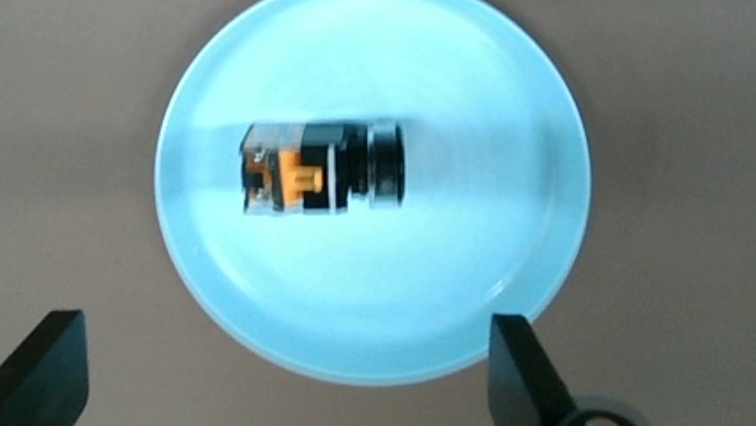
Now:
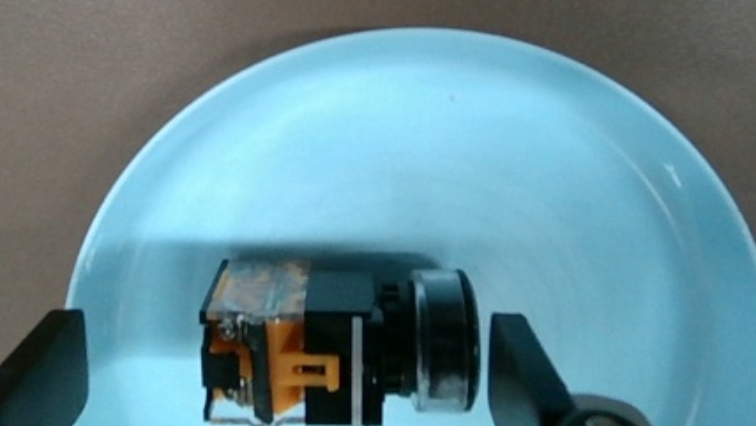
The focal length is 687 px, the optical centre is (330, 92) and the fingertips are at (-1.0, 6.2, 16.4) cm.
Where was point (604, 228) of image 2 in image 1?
[491, 100]
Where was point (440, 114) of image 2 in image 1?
[386, 27]
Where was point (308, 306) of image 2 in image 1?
[303, 142]
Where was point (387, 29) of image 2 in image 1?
out of view
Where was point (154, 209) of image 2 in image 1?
[208, 92]
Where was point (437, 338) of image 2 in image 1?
[379, 161]
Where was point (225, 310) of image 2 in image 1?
[254, 146]
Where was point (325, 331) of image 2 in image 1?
[313, 156]
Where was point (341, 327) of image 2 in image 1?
[322, 153]
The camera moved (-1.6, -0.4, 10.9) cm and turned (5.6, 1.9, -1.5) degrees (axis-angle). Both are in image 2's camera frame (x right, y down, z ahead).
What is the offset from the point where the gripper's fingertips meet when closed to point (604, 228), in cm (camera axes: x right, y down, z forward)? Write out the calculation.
In image 1: (491, 100)
Lens distortion: small
Corrected for the turn = (491, 100) rotated by (-5.6, -1.9, 1.5) degrees = (467, 171)
Disparity in x = 467 − 604 = -137 px
Pixels from centre = 467 − 330 = 137 px
Depth = (focal length × move right − pixels from centre × move ahead) / disparity = (687 × (-1.6) − 137 × 10.9) / (-137) = (-1099.2 − 1493.3) / (-137) = -2592.5 / (-137) = 18.9 cm
Right of the camera = (x − centre x) × depth / focal length = (604 − 330) × 18.9 / 687 = 7.5 cm
Down from the camera = (y − centre y) × depth / focal length = (228 − 92) × 18.9 / 687 = 3.7 cm
Offset = (right, down, depth) − fingertips = (7.5, 3.7, 18.9) − (-1.0, 6.2, 16.4) = (8.5, -2.5, 2.5) cm
Would the fingertips close on that exact spot? no
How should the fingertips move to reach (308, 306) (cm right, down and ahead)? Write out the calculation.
In image 1: (303, 142)
Lens distortion: small
Corrected for the turn = (303, 142) rotated by (-5.6, -1.9, 1.5) degrees = (277, 209)
Disparity in y = 209 − 306 = -97 px
Pixels from centre = 209 − 92 = 117 px
Depth = (focal length × move down − pixels from centre × move ahead) / disparity = (687 × (-0.4) − 117 × 10.9) / (-97) = (-274.8 − 1275.3) / (-97) = -1550.1 / (-97) = 16.0 cm
Right of the camera = (x − centre x) × depth / focal length = (308 − 330) × 16.0 / 687 = -0.5 cm
Down from the camera = (y − centre y) × depth / focal length = (306 − 92) × 16.0 / 687 = 5.0 cm
Offset = (right, down, depth) − fingertips = (-0.5, 5.0, 16.0) − (-1.0, 6.2, 16.4) = (0.5, -1.2, -0.4) cm
Would the fingertips close on that exact spot? maybe
